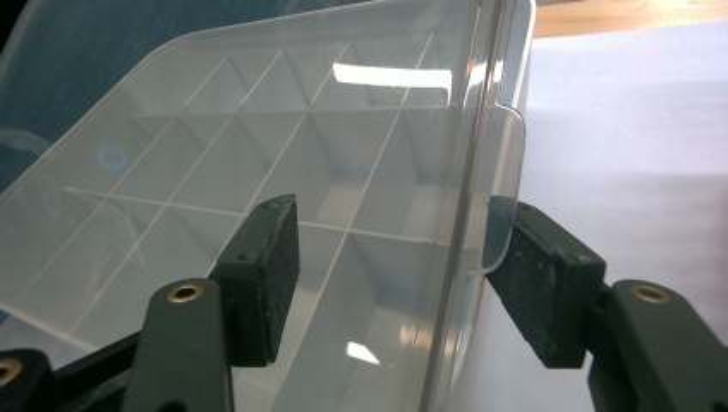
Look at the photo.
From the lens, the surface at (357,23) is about 0.26 meters away.
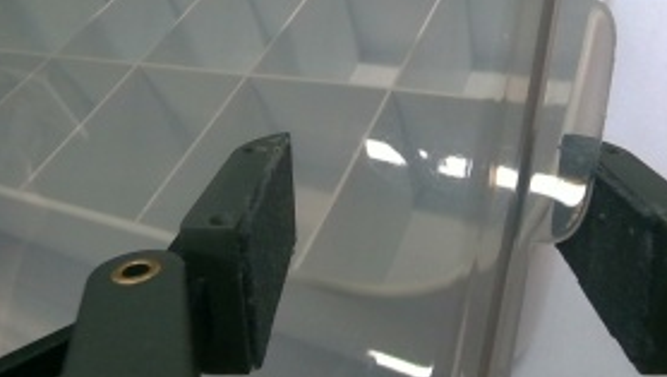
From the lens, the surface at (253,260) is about 0.08 meters away.
